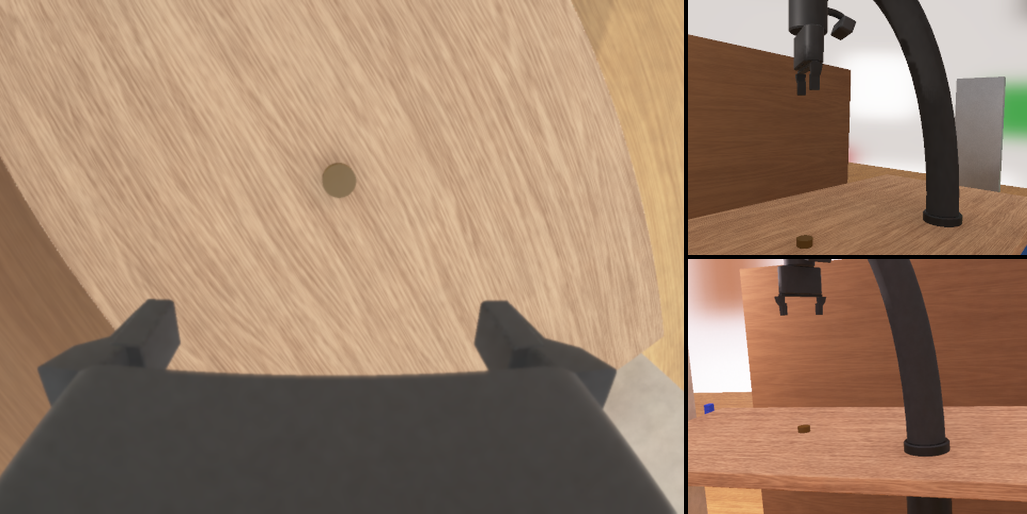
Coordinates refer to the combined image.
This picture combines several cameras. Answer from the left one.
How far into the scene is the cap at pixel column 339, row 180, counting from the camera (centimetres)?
around 37.8 cm
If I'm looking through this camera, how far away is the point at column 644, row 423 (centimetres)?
around 50.2 cm
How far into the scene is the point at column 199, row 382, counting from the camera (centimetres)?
around 7.2 cm
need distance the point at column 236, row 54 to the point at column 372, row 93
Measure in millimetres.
around 126 mm
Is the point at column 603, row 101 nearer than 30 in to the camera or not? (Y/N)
Y
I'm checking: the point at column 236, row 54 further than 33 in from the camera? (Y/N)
N
